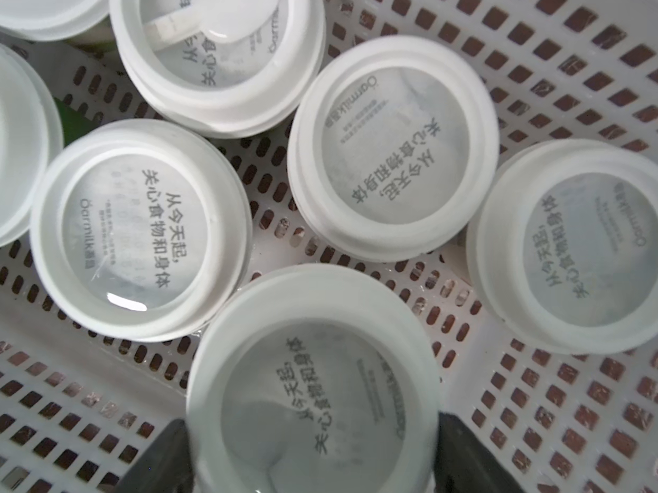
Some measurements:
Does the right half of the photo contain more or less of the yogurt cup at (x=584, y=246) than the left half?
more
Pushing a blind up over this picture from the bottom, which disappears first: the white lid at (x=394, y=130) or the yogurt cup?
the yogurt cup
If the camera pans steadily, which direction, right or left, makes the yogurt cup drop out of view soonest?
left
